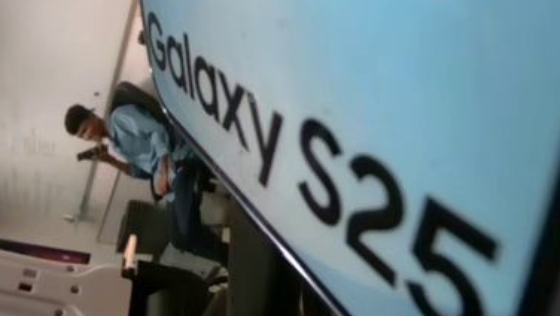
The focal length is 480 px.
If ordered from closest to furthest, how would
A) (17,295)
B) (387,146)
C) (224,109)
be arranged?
(387,146)
(224,109)
(17,295)

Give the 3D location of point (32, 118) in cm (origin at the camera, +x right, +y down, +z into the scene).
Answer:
(-138.8, -22.1, 261.8)

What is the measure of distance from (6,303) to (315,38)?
12.39 inches

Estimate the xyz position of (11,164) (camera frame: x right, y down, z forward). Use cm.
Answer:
(-160.1, 3.9, 279.1)

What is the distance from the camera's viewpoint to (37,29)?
2329 mm

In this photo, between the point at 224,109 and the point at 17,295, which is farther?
the point at 17,295

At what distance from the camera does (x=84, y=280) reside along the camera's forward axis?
32.0 centimetres

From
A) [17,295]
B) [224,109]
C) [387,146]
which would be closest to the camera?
[387,146]

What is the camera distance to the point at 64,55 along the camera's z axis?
242.7 centimetres

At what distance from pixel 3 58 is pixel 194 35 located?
2.784m

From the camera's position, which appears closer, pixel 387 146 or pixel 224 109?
pixel 387 146

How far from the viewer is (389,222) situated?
33mm

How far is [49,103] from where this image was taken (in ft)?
8.454

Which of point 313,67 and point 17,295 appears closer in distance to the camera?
point 313,67

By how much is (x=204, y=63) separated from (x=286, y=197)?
0.019 m

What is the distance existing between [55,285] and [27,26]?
2417 mm

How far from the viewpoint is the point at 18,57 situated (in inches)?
94.52

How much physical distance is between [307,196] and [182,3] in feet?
0.094

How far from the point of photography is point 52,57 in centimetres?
242.3

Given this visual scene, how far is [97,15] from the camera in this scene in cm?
234.2

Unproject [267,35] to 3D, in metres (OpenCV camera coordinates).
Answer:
(-0.001, -0.010, 0.041)

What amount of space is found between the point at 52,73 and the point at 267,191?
2742 mm

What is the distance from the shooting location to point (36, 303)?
29.3 cm
